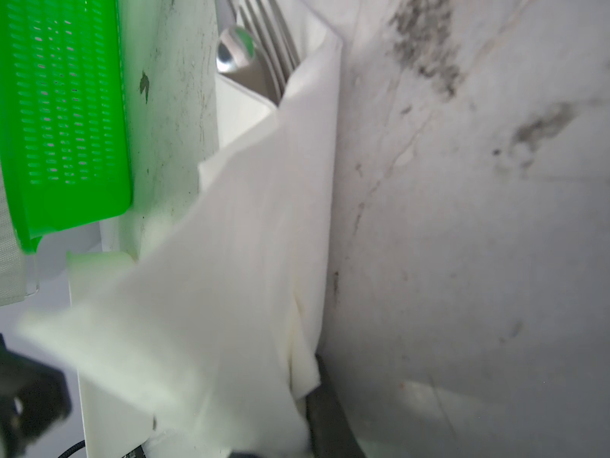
The spot at pixel (x=407, y=424) and the spot at pixel (x=211, y=43): which one is nearer to the camera? Return JSON.
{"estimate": "spot at pixel (x=407, y=424)"}

Compared with the spot at pixel (x=100, y=60), is the spot at pixel (x=421, y=352) farther from the camera? Return JSON.
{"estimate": false}

How far off is the spot at pixel (x=493, y=387) from the spot at pixel (x=100, y=60) in cm? Return JSON.
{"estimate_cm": 38.1}

